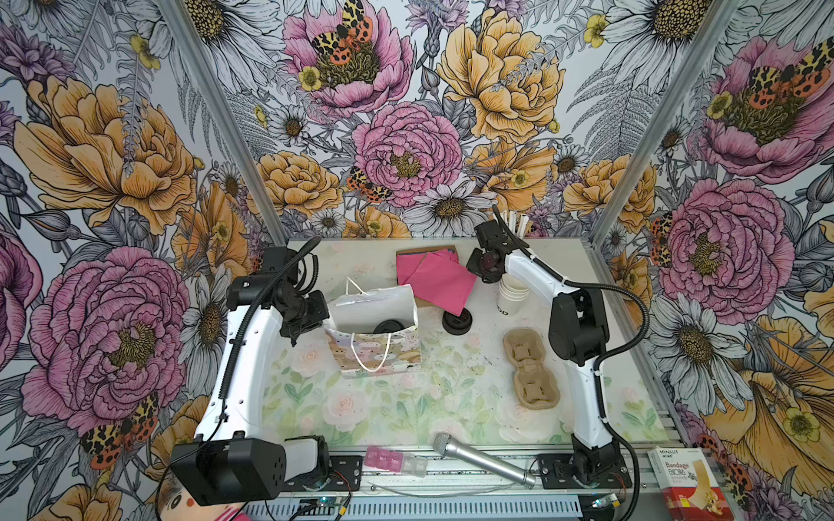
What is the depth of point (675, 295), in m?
0.894
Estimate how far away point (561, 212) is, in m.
1.190
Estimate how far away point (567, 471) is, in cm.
74.8
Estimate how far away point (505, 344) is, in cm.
91.4
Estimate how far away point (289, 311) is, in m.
0.584
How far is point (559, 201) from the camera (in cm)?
115.0
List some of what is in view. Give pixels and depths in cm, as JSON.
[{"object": "silver microphone", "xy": [444, 443], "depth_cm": 75.8}, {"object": "pink plastic clip box", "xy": [383, 459], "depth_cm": 75.6}, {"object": "bandage box red white", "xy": [685, 477], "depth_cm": 71.6}]
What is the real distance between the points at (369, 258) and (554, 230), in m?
0.710
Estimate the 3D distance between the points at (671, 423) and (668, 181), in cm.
64.4
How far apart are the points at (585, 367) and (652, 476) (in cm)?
40.0
